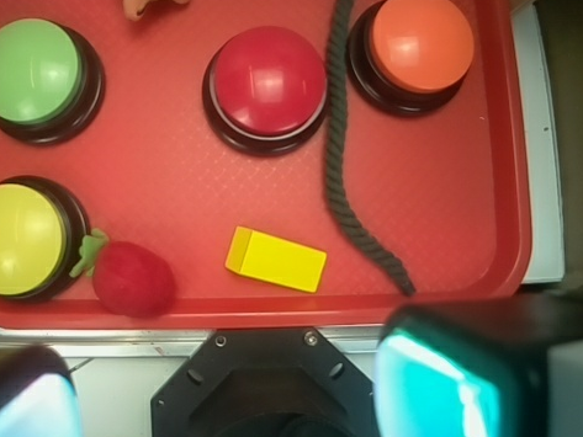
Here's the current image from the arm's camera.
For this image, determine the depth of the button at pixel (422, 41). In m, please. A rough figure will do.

Approximately 0.28 meters

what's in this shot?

A red tray holding several colored push buttons with dark bases, a dark rope, a yellow block and a soft-looking red fruit or vegetable with a green top, with parts of the gripper at the bottom edge.

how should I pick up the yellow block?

Close the jaws across its two long sides near the middle, then lift straight up.

